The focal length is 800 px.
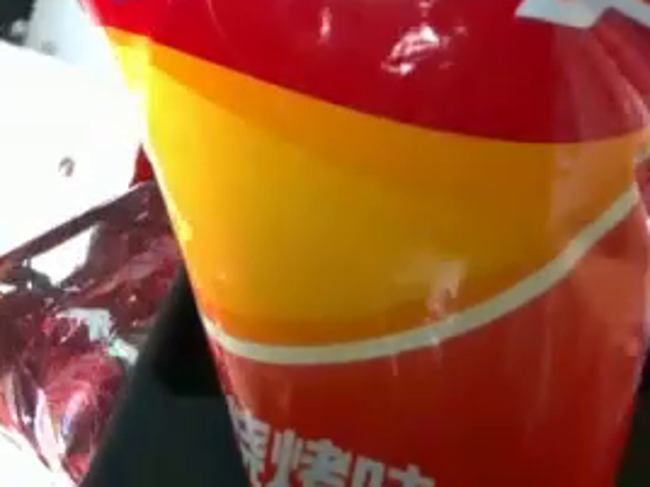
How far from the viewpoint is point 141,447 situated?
76 mm

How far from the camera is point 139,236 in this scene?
111 mm

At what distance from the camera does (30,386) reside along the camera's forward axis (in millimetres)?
108

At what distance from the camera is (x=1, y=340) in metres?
0.114

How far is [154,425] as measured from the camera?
7.8 centimetres

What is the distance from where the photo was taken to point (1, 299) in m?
0.118

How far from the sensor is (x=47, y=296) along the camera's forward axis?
0.113 m

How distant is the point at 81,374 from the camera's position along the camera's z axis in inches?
4.08

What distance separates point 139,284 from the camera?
10.5cm
